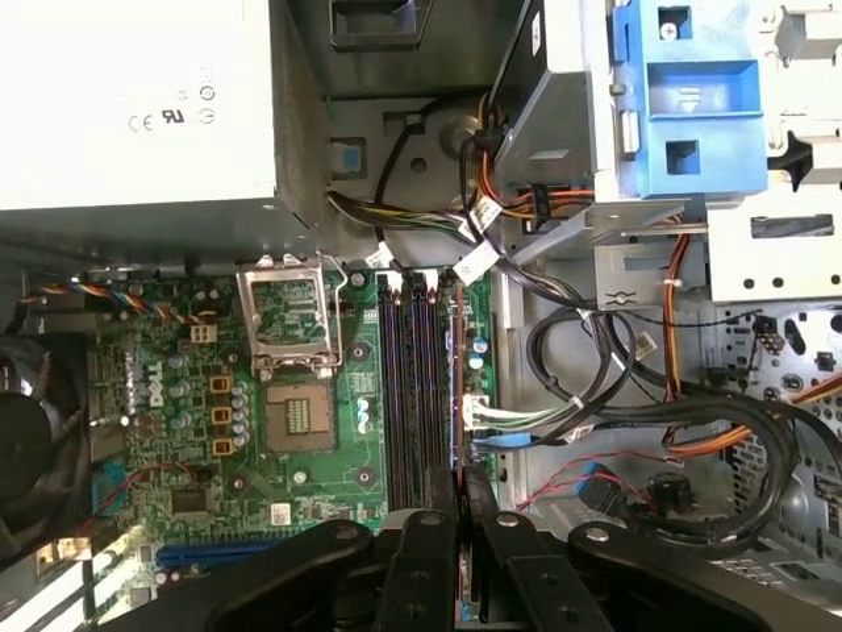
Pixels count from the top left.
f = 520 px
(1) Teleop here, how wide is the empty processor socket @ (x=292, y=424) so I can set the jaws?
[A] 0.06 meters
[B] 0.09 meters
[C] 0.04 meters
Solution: C
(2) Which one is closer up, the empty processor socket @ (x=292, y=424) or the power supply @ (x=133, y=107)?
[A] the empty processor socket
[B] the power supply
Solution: B
